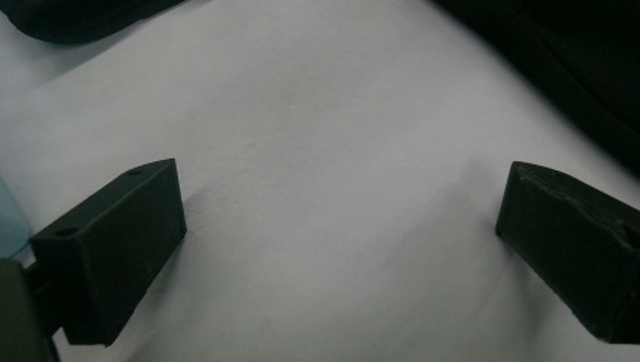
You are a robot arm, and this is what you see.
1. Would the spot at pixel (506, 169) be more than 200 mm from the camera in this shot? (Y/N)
N
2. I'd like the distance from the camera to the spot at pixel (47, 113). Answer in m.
Its depth is about 0.111 m.
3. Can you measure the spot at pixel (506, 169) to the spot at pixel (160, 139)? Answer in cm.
Just about 11.3 cm.
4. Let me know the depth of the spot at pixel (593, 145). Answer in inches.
That's 4.3 in.
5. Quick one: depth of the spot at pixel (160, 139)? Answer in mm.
It's 107 mm away.
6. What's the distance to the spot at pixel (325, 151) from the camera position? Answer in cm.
About 10.6 cm.
